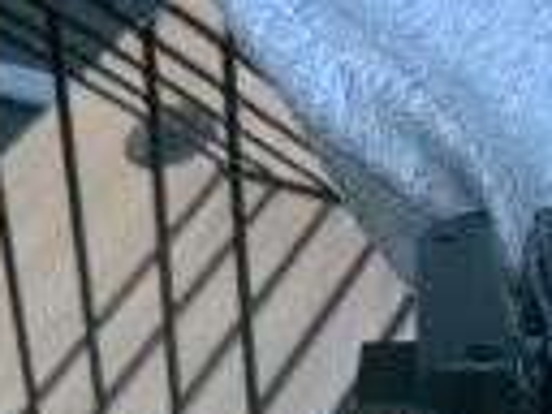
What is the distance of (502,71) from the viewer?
163 millimetres

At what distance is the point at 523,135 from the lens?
0.500 feet

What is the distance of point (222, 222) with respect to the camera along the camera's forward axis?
0.450 m

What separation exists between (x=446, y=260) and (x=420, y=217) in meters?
0.030

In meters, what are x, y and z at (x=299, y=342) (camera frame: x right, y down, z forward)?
(0.011, 0.056, 0.384)

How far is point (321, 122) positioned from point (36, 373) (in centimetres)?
30.5

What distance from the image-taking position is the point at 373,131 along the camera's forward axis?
0.459 feet

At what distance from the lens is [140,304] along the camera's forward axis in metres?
0.427

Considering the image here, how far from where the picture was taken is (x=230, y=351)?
0.394 m

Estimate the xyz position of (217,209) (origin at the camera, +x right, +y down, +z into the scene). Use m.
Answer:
(-0.025, 0.002, 0.457)

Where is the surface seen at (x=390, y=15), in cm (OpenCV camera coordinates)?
(2.1, -3.4, 16.9)

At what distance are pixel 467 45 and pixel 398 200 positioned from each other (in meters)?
0.041

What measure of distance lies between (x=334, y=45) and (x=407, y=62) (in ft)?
0.045

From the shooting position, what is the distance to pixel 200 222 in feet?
1.491

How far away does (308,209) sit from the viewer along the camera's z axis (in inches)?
17.18

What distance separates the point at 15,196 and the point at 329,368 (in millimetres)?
212

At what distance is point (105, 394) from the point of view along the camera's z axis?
1.300ft

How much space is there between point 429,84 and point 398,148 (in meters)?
0.014
